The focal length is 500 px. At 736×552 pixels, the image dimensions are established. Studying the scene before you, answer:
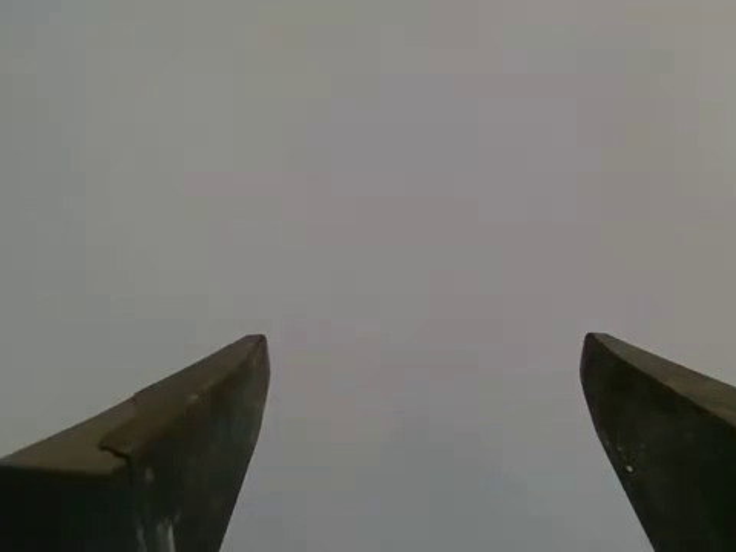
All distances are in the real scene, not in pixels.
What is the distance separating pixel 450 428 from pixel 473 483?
0.064 feet

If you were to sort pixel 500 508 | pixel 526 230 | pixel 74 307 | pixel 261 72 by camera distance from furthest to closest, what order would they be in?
pixel 261 72 > pixel 526 230 > pixel 74 307 > pixel 500 508

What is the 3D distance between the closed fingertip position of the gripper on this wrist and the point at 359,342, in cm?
8.1

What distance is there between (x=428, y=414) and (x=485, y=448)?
2.3 centimetres

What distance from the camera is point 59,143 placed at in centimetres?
21.6

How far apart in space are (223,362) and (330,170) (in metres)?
0.143

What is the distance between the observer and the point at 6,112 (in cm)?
22.1

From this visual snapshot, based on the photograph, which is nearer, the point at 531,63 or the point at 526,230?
the point at 526,230

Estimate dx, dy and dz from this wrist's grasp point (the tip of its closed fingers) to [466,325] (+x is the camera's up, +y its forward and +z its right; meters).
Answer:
(-0.001, 0.084, 0.025)

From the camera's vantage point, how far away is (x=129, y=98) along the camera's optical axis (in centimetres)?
22.8

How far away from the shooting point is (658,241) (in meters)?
0.213

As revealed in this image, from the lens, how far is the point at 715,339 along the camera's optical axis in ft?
0.643

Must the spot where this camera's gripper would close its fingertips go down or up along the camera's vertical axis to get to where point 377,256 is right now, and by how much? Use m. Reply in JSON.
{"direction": "up", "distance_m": 0.026}

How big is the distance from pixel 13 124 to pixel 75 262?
0.078 m

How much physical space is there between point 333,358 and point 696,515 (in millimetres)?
127

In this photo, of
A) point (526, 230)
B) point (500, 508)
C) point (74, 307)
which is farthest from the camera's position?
point (526, 230)

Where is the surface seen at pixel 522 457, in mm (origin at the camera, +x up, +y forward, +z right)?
(-64, 174, 54)

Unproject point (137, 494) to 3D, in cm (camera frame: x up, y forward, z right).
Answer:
(-2.7, 6.1, -2.8)

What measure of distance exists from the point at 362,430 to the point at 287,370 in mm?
34

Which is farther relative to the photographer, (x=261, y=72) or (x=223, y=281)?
(x=261, y=72)

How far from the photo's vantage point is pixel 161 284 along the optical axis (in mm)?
193

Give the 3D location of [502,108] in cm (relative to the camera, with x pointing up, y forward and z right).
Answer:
(8.1, 23.8, 6.5)

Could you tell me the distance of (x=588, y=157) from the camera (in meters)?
0.229

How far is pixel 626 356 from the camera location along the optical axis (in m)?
0.094

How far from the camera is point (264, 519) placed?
0.532ft

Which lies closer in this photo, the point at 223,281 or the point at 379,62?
the point at 223,281

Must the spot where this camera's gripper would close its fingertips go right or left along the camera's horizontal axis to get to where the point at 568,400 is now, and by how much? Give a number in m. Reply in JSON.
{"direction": "right", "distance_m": 0.061}
